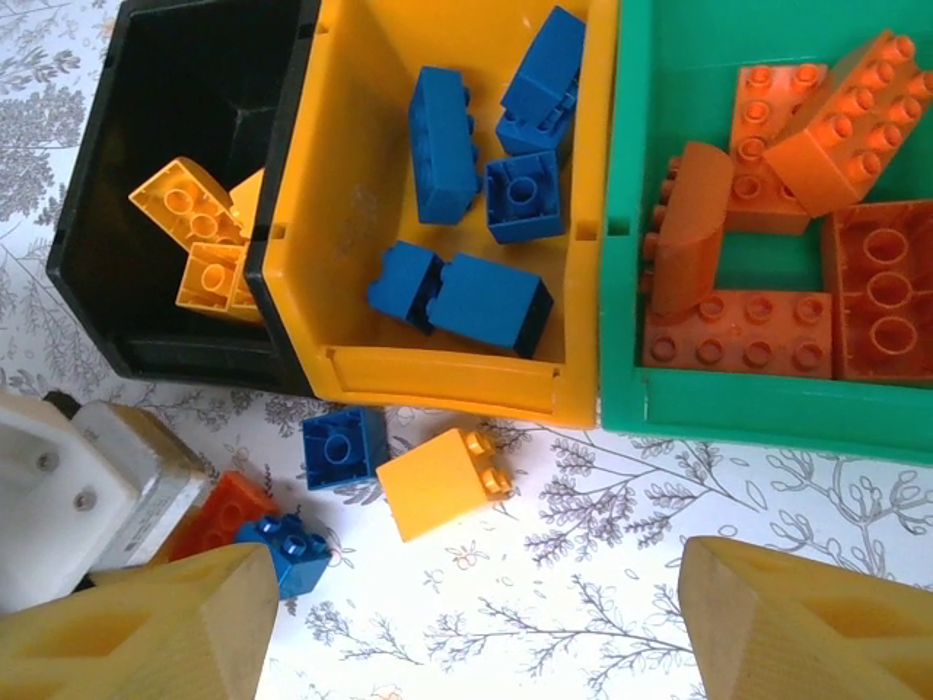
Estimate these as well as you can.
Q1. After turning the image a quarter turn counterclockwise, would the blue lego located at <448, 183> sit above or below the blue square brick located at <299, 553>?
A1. above

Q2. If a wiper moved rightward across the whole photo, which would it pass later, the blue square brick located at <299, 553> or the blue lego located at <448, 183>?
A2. the blue lego

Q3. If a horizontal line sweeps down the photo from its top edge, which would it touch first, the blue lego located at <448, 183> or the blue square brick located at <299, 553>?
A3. the blue lego

